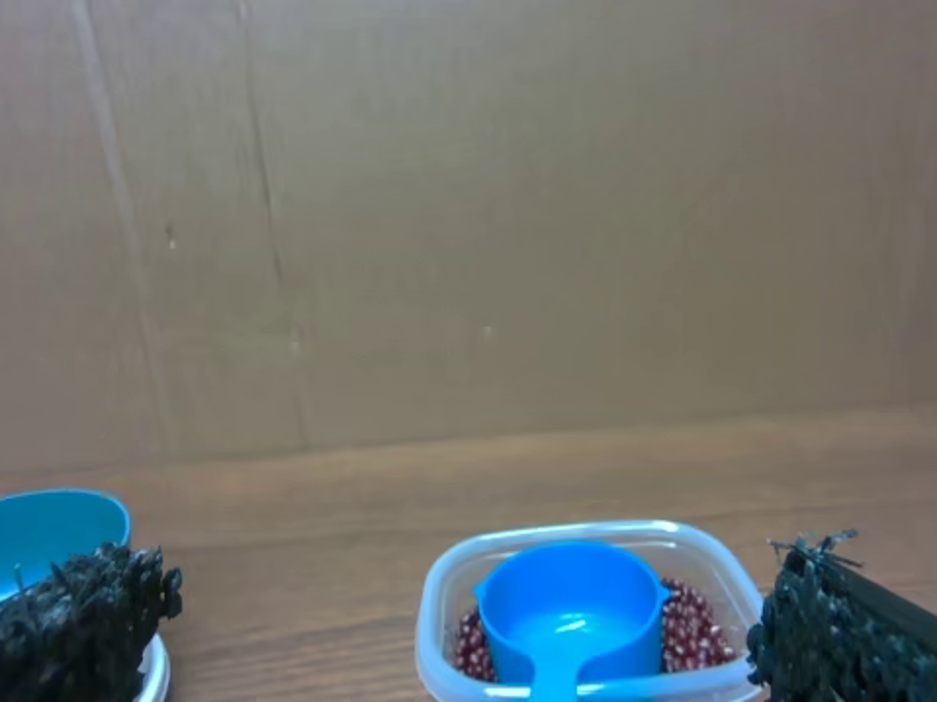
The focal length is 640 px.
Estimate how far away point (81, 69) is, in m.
0.553
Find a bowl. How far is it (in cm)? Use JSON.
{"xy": [681, 552], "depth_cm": 34.0}
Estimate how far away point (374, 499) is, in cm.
54.7
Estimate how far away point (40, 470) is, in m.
0.668
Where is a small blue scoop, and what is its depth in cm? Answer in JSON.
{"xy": [574, 597], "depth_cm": 34.4}
